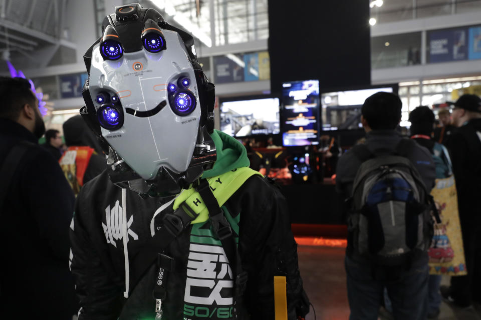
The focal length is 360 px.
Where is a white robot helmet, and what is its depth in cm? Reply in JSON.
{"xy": [149, 102], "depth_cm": 71.6}
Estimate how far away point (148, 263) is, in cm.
81.6
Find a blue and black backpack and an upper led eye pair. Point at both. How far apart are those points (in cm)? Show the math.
Blue and black backpack: at (390, 207), depth: about 140.1 cm
Upper led eye pair: at (147, 39), depth: about 73.4 cm
Difference across the image: about 87.9 cm
Depth difference = 140.1 - 73.4 = 66.7 cm
Total distance = sqrt(difference across the image^2 + depth difference^2) = sqrt(87.9^2 + 66.7^2) = 110.3 cm
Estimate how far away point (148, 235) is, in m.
0.827
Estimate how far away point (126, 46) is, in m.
0.726
